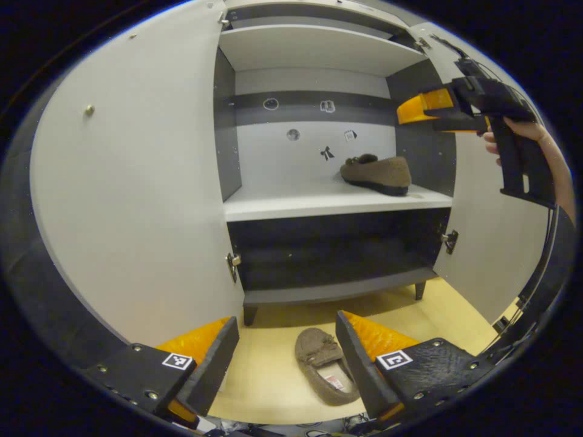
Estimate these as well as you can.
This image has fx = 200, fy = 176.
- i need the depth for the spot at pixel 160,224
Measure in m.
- approximately 0.13 metres
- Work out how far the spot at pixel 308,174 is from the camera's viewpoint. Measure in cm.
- approximately 45 centimetres
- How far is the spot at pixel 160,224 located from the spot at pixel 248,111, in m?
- approximately 0.40 metres
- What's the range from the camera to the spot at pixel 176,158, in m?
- approximately 0.15 metres
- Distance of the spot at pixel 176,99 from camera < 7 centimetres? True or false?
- false
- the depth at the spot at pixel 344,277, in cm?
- approximately 38 centimetres
